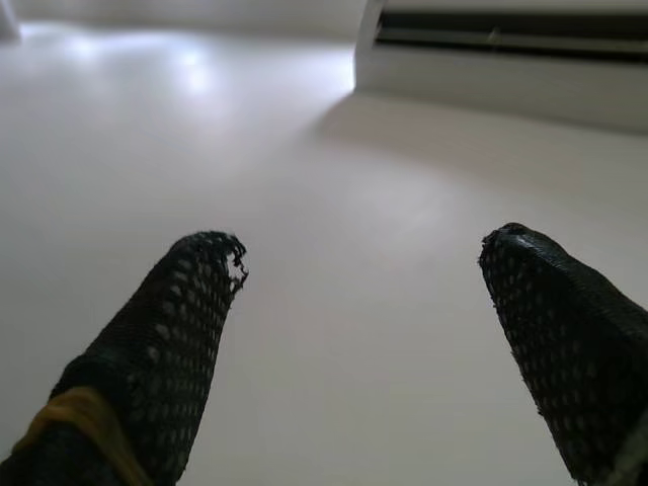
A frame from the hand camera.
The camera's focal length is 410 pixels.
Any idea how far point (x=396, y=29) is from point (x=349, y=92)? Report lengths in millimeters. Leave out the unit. 159
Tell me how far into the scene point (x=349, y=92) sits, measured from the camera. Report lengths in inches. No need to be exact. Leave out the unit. 36
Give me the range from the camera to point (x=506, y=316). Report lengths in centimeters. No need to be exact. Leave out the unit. 9
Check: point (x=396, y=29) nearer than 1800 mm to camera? yes
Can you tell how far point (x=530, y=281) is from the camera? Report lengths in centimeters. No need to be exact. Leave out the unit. 8
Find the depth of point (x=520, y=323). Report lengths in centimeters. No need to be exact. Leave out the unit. 8
